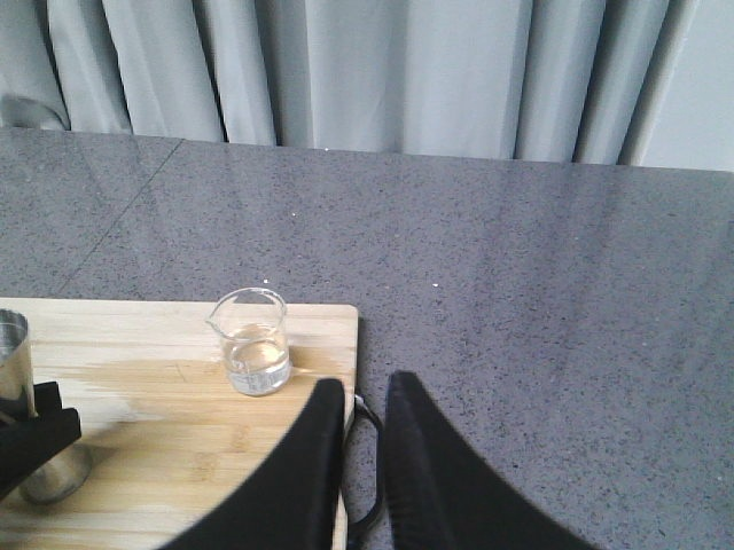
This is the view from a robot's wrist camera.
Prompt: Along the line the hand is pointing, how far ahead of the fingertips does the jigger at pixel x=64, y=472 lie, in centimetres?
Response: Approximately 17.4 centimetres.

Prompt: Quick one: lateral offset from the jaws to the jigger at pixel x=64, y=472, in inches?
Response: I'd say 7.1 inches left.

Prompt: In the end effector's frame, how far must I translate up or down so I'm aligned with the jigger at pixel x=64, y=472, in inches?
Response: It's 6.4 inches down.

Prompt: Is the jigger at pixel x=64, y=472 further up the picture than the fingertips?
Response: No.

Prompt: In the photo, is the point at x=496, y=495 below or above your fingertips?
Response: In the photo, the point at x=496, y=495 is below the fingertips.

